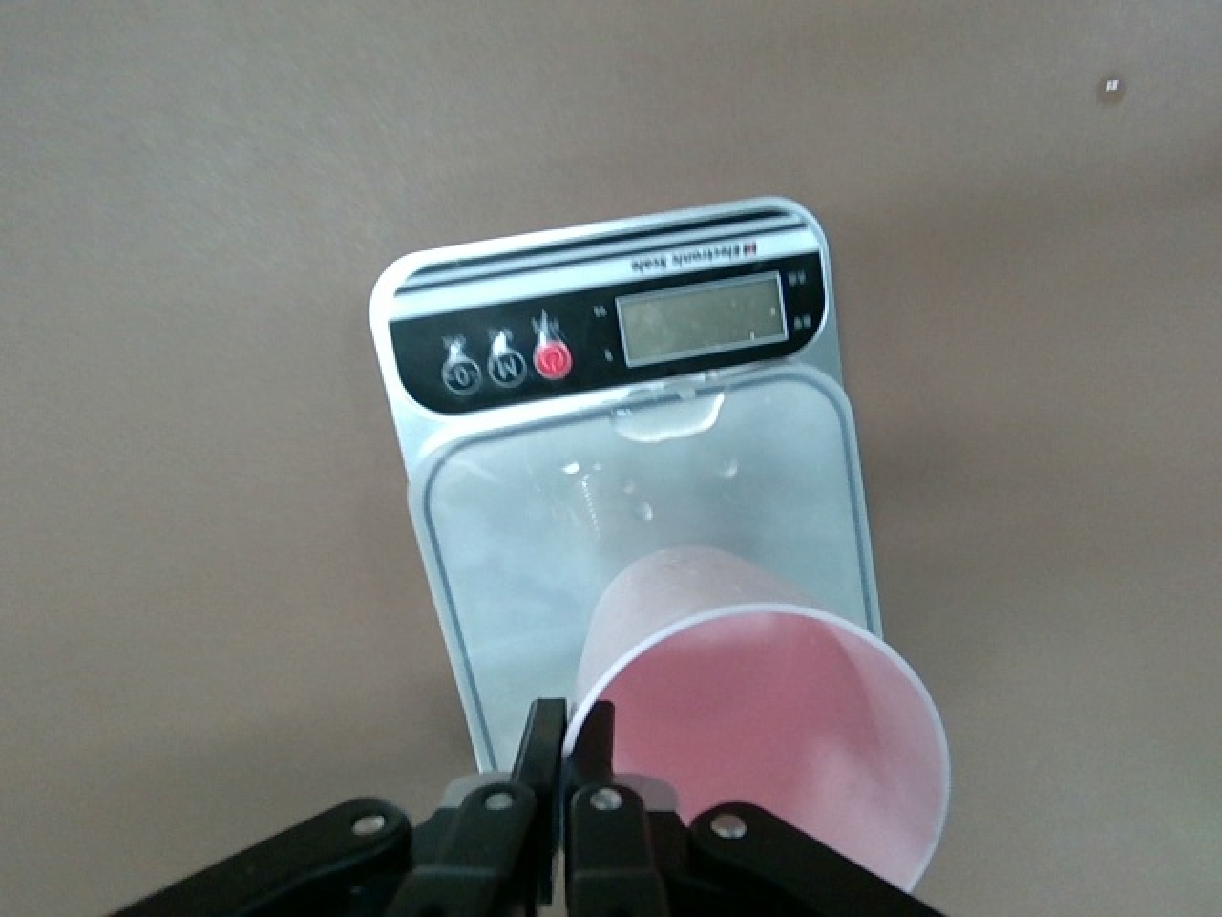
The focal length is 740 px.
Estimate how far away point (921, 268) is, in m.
0.263
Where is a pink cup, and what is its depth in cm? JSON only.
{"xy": [757, 698], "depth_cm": 22.2}
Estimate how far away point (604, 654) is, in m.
0.161
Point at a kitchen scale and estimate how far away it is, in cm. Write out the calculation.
Pixel: (617, 390)
Edge pixels: (412, 521), (853, 428)
Span in pixels = sqrt((853 - 412)^2 + (521 - 428)^2) = 451 px
Physical span ≈ 14.3 cm
Distance = focal length * physical span / span in pixels = 740 * 14.3 / 451 = 23.5 cm
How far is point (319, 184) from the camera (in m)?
0.235
